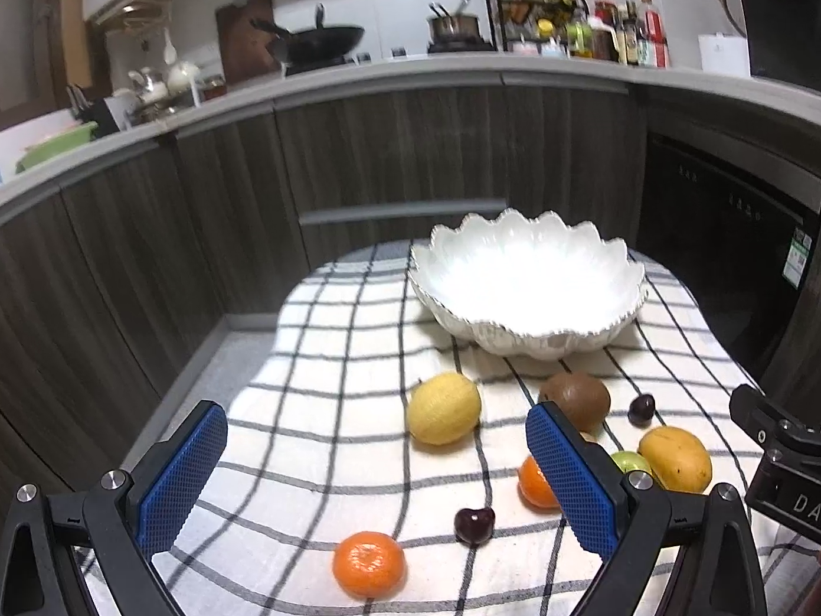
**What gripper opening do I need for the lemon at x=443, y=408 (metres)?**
0.061 m

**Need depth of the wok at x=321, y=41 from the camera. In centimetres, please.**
88.3 cm

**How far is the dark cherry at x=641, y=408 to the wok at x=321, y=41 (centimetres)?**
115.7 cm

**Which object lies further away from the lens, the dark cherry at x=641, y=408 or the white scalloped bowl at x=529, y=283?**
The white scalloped bowl

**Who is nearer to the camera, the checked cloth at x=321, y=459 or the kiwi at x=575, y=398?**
The kiwi

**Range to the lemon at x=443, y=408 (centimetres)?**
26.2 cm

